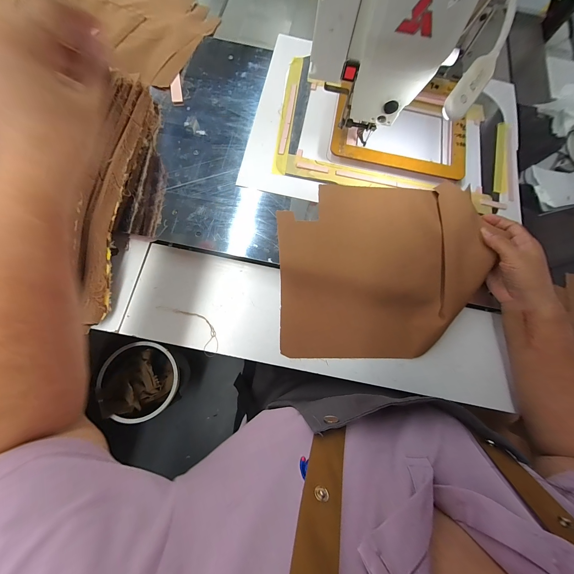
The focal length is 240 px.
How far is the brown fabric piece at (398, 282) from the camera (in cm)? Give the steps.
Edge pixels: (279, 262), (495, 262)
Physical size: about 34.5 cm
Size in pixels = 495 - 279 = 216 px
Distance from the camera = focal length * physical size / size in pixels = 240 * 34.5 / 216 = 38.3 cm
